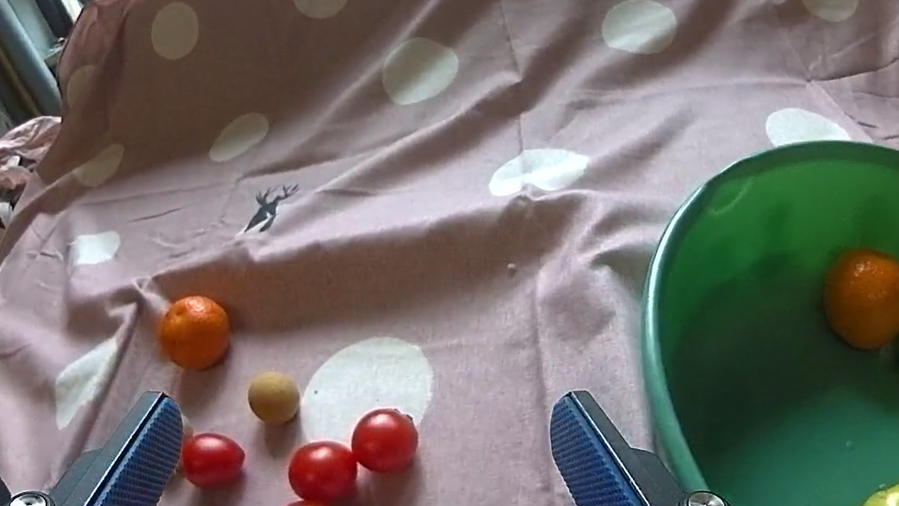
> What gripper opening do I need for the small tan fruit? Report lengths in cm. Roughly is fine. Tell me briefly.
Best guess: 3 centimetres.
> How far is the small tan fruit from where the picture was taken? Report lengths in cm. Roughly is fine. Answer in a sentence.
It's about 25 centimetres away.
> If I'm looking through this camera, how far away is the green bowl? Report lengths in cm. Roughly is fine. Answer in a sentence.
Its depth is about 14 centimetres.
